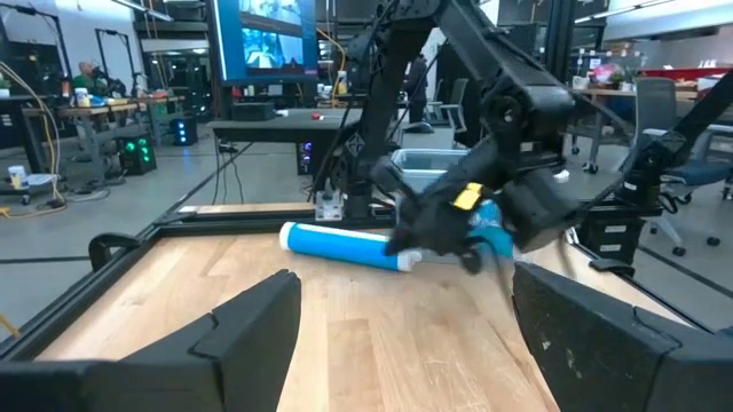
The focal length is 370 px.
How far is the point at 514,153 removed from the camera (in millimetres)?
347

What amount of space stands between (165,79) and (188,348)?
234.35 inches

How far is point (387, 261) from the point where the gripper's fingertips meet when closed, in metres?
0.432

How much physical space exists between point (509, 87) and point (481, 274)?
0.297 metres

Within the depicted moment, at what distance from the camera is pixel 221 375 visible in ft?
0.198

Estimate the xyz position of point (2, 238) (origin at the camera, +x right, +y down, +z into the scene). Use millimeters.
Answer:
(-2693, 215, 2697)

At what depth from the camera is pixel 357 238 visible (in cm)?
54.9

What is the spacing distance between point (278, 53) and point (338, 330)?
48.94 inches

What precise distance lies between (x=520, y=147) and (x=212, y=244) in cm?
50.7

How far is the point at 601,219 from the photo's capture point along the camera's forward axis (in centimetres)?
73.3

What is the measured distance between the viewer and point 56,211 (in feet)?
10.612

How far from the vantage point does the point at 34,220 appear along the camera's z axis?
9.946 feet

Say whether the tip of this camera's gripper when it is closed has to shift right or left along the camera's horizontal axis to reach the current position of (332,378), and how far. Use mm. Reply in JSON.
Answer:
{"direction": "left", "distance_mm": 45}

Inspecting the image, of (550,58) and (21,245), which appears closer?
(550,58)

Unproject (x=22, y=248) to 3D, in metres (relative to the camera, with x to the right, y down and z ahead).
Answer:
(-2.411, 0.274, 2.546)

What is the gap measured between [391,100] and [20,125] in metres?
4.493

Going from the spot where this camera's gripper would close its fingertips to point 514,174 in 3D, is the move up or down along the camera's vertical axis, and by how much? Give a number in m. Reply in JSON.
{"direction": "up", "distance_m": 0.052}

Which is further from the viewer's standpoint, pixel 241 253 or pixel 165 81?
pixel 165 81

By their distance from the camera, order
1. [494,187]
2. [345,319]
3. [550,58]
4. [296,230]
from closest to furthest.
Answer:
[494,187]
[345,319]
[296,230]
[550,58]

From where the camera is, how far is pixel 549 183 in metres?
0.348

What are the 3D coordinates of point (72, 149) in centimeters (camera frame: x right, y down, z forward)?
(-322.8, -65.3, 398.4)

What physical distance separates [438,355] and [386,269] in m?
0.188

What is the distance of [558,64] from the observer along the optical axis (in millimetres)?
662

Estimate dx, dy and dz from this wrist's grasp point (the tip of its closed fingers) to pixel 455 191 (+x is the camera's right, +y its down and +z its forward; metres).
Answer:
(0.081, -0.038, 0.284)

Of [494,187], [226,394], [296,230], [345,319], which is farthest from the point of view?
[296,230]

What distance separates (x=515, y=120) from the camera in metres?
0.334
